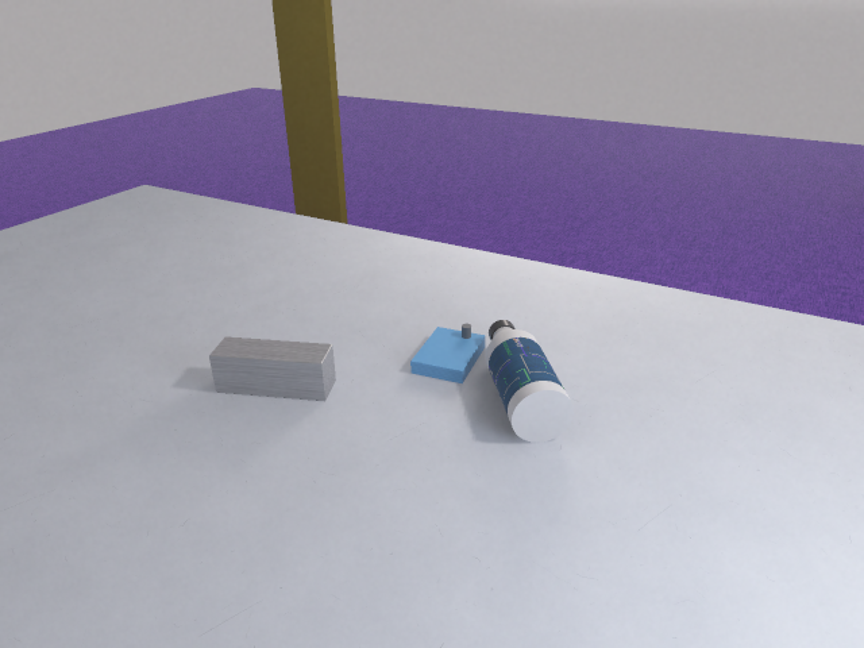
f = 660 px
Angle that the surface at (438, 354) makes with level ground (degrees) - 0°
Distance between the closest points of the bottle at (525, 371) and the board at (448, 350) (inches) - 0.4 inches
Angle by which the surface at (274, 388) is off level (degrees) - 90°
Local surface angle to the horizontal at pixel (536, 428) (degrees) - 90°
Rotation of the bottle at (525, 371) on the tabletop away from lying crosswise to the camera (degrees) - 82°
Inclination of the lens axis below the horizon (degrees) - 29°
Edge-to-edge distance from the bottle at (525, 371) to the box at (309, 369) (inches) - 6.2 inches
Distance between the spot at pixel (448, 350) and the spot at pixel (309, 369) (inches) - 6.2 inches
